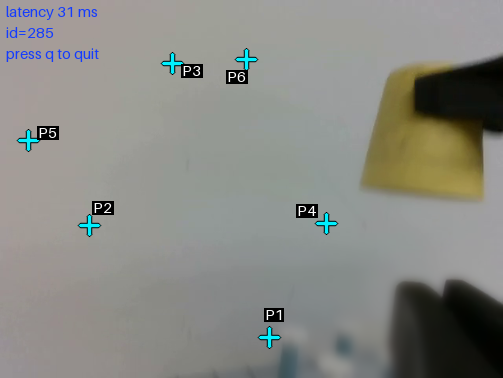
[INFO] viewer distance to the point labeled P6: 0.545m
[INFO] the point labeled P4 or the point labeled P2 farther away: The point labeled P4
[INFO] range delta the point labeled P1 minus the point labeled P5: 0.158m
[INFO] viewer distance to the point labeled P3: 0.518m
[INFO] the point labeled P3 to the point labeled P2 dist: 0.195m
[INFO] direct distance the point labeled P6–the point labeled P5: 0.247m
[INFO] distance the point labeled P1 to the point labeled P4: 0.169m
